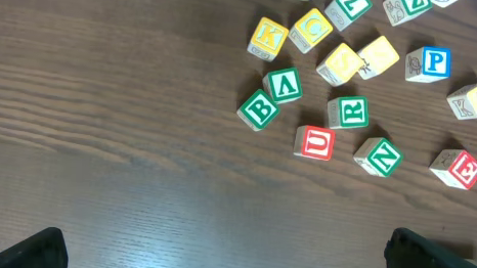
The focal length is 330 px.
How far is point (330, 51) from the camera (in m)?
0.366
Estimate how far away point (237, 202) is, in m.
0.351
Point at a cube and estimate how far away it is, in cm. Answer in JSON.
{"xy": [283, 84], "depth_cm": 32.9}
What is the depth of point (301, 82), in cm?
36.2
